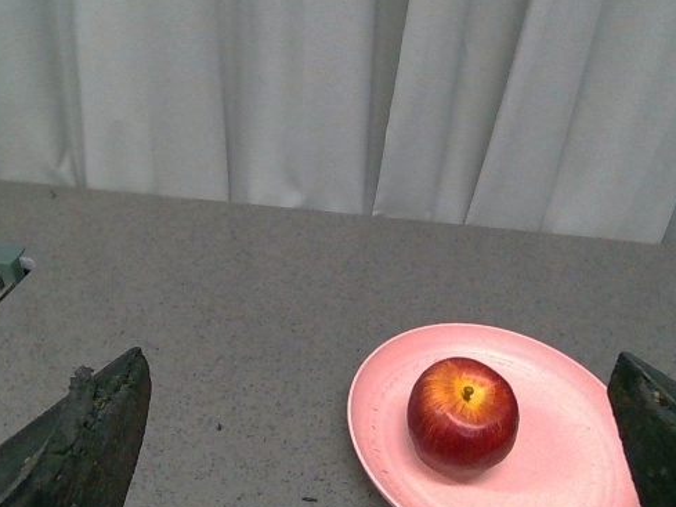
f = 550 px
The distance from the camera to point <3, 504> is 6.1cm.
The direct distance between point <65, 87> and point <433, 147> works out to 48.7cm.
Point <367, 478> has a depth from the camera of 40.5cm.
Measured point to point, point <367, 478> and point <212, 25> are 53.1cm apart.
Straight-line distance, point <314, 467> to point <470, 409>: 12.5cm.
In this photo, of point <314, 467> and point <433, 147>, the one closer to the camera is point <314, 467>.
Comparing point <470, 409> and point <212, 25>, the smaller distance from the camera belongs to point <470, 409>.
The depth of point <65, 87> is 72.1cm.
